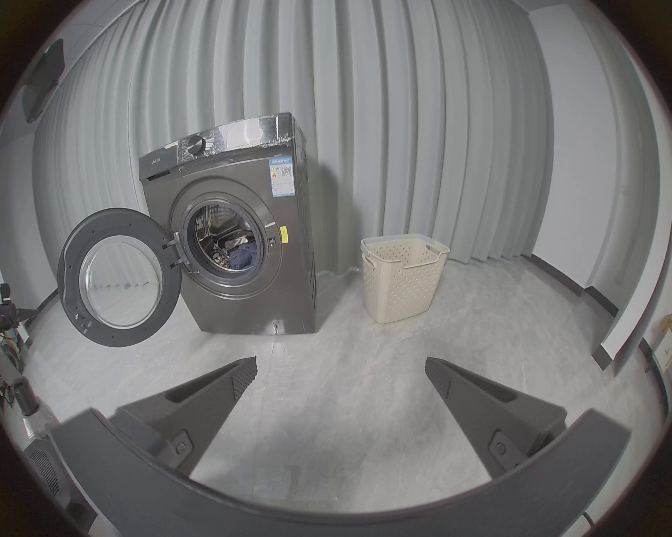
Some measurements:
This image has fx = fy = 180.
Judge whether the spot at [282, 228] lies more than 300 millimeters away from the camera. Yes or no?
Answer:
yes
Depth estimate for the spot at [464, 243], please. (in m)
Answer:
approximately 1.260 meters
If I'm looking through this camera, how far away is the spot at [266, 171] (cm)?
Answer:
approximately 46.7 centimeters
